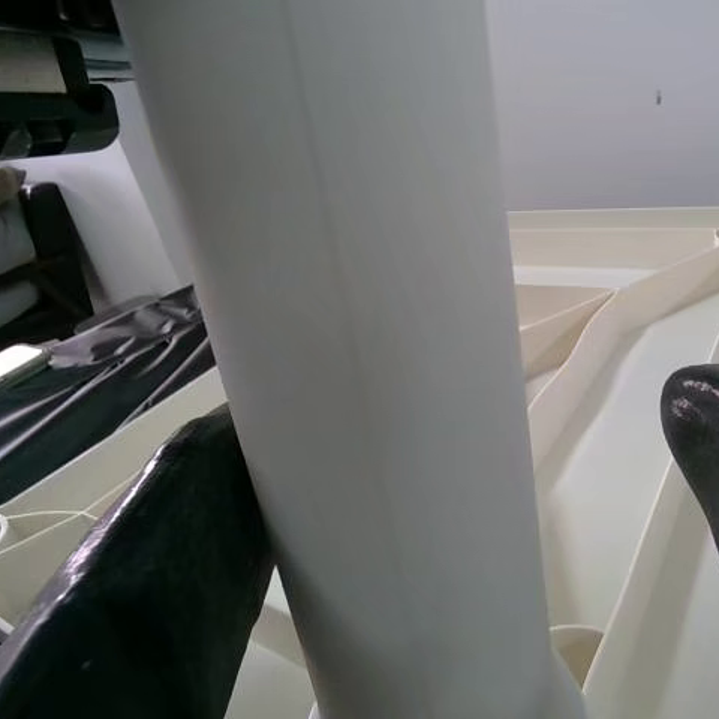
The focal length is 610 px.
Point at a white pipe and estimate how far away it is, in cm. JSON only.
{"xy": [325, 135], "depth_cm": 5.6}
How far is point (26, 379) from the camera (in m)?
0.513
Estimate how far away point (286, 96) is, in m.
0.055
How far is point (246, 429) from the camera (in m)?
0.071
